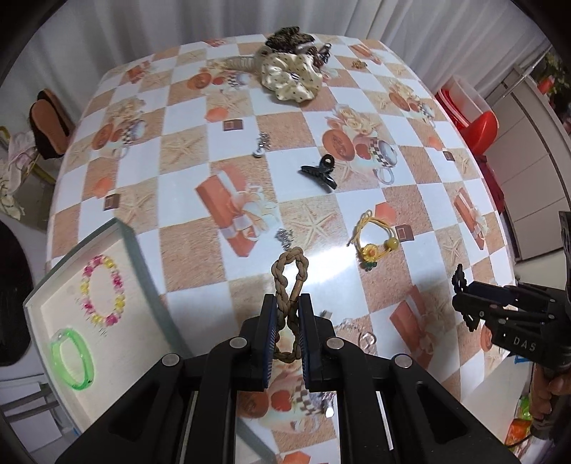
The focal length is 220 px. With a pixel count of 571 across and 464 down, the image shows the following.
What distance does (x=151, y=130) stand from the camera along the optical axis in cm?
22.7

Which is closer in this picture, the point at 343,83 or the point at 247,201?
the point at 247,201

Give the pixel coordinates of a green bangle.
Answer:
(73, 359)

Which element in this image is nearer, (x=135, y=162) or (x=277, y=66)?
(x=135, y=162)

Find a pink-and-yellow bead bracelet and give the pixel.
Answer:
(102, 291)

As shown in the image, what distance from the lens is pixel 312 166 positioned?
22.4cm

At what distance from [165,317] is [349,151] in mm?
276

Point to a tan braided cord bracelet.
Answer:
(290,278)

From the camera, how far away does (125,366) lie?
15.1 centimetres

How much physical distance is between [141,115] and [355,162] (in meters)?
0.313

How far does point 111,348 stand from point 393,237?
322mm

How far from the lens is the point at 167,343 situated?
0.168m

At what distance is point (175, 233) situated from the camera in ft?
0.655

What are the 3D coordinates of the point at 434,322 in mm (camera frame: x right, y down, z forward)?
(176, 95, 211)

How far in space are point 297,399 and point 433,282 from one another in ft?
0.662

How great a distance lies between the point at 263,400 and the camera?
0.171 metres

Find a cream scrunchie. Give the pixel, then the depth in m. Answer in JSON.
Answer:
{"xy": [291, 77], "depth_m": 0.234}

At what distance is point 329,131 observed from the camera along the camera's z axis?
0.257 meters

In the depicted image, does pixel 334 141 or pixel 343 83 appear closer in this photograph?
pixel 334 141

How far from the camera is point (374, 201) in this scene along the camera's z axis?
0.238 m

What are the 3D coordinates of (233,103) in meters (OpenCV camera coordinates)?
(-0.075, -0.192, 0.252)

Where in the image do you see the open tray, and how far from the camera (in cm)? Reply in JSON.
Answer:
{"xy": [143, 286], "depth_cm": 16.9}
